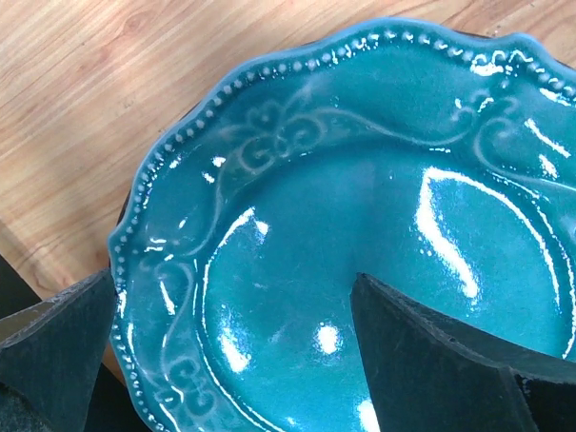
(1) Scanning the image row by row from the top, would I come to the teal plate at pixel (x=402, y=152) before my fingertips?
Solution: yes
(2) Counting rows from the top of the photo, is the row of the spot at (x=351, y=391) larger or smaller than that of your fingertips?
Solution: larger
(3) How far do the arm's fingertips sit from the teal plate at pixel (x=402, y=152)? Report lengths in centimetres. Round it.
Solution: 7
